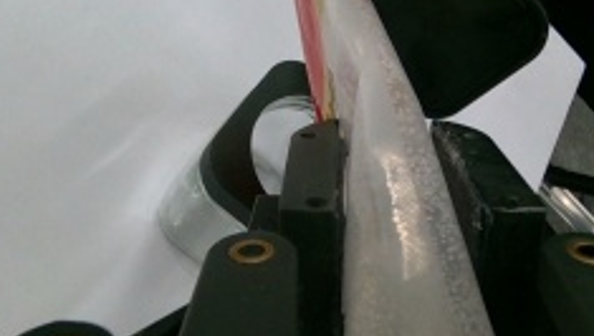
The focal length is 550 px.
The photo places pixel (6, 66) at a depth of 10 inches.
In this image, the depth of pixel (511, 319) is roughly 3 inches.
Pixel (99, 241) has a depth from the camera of 10 inches.
